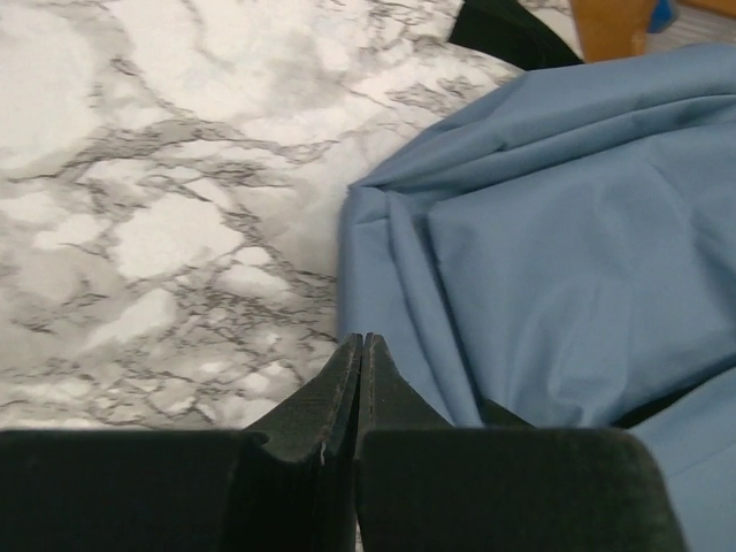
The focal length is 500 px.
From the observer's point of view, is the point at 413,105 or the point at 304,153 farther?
the point at 413,105

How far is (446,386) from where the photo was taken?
24.0 centimetres

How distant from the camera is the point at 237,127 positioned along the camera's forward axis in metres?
0.273

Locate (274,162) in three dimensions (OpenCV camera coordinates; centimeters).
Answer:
(-5.1, -6.2, 27.4)

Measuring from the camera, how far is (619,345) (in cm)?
26.4

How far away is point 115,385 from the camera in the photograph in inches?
8.67

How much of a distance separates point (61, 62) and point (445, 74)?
0.222 meters

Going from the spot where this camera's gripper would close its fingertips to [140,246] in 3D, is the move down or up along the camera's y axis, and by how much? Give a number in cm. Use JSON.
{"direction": "up", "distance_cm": 3.4}

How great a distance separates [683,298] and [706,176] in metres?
0.077

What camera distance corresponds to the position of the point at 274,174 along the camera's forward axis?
0.272 meters

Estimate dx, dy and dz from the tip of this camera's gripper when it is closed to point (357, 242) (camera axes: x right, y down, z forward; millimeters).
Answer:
(-4, -37, 88)

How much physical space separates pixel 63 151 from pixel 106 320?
84 millimetres

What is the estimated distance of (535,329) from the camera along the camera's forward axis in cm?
25.3

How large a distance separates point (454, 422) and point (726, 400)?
165 mm

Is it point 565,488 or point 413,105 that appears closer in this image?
point 565,488

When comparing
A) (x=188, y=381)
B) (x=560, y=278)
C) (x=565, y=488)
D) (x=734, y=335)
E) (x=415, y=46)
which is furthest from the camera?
(x=415, y=46)

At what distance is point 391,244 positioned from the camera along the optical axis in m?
0.244

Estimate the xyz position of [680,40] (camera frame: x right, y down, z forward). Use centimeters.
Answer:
(28.5, -21.5, 44.0)

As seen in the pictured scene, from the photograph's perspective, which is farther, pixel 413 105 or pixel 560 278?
pixel 413 105

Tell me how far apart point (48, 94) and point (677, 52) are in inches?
12.97

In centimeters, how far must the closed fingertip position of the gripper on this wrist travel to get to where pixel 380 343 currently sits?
1.7

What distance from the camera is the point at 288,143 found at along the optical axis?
0.280 metres

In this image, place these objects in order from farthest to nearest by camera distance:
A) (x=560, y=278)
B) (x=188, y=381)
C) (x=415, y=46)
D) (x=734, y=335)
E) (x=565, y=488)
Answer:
(x=415, y=46) → (x=734, y=335) → (x=560, y=278) → (x=188, y=381) → (x=565, y=488)

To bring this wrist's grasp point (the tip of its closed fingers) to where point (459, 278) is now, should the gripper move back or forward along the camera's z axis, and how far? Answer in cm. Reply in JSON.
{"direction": "forward", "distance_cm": 9.7}

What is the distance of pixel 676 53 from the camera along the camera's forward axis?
0.268 m

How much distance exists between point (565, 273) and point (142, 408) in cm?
21.5

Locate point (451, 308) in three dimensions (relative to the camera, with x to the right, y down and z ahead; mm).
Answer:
(43, 17, 253)
